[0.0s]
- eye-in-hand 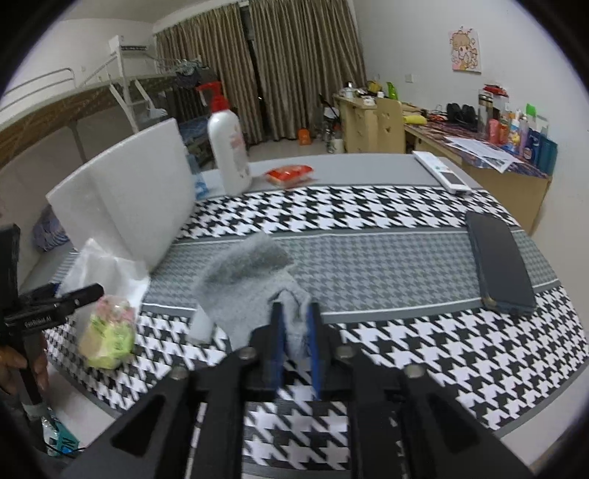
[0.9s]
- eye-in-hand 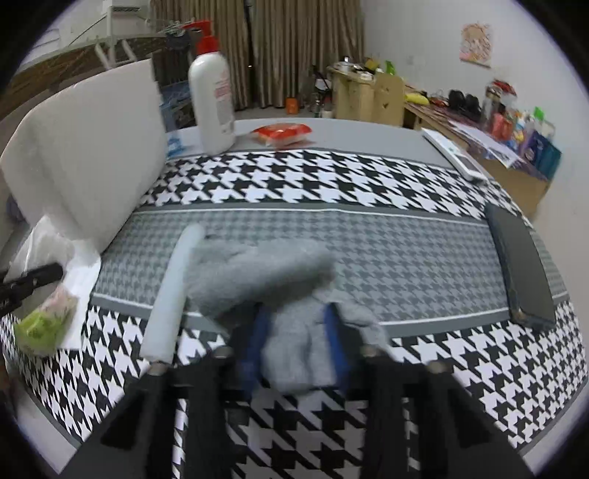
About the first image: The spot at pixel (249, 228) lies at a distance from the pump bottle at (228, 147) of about 0.139 m.
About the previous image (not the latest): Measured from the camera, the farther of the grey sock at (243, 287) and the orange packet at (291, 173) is the orange packet.
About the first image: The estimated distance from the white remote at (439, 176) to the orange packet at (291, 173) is 0.262 m.
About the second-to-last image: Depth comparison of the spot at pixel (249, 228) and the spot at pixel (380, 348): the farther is the spot at pixel (249, 228).
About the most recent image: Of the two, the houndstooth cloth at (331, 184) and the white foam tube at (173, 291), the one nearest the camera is the white foam tube.
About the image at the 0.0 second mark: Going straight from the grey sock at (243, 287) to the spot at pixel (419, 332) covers 0.141 m.
